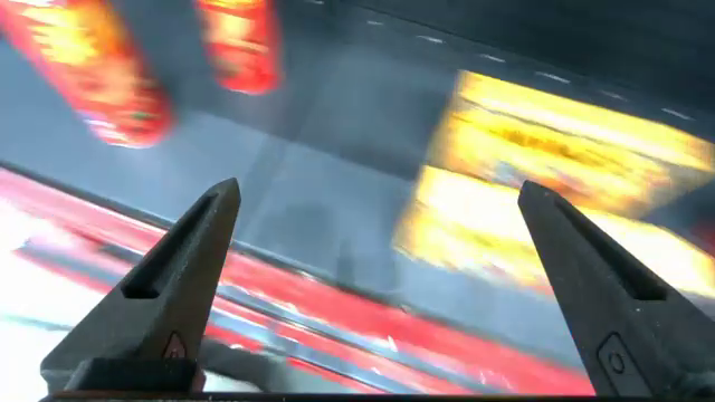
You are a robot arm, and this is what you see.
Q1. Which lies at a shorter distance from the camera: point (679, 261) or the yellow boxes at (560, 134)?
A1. point (679, 261)

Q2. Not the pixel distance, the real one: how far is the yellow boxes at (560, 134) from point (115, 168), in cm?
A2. 40.6 centimetres

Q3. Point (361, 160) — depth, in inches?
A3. 15.4 inches

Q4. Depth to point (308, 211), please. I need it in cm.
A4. 35.6 centimetres

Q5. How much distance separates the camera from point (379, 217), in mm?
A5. 359 millimetres

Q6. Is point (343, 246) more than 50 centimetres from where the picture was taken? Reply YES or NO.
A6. NO

